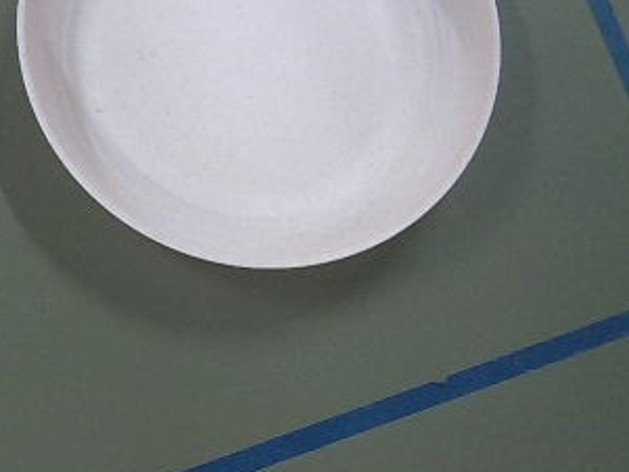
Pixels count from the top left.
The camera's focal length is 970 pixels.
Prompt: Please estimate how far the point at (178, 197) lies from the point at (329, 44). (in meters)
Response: 0.10 m.

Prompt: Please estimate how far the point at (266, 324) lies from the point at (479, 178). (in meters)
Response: 0.12 m.

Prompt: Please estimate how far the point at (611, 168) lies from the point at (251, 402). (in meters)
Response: 0.19 m.

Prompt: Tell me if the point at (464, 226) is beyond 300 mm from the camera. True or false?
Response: True.

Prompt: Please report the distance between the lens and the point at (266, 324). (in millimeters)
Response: 405 mm.

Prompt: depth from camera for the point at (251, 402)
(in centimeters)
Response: 40 cm.

